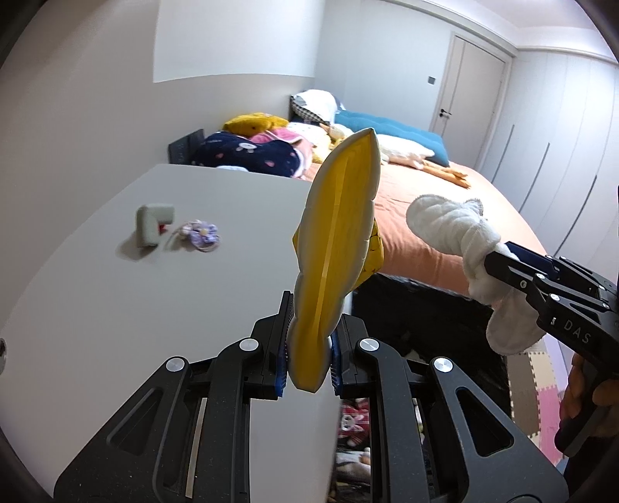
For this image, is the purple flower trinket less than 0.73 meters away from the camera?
yes

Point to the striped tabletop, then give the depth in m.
not in view

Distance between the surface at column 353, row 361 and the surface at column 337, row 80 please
about 3.00 meters

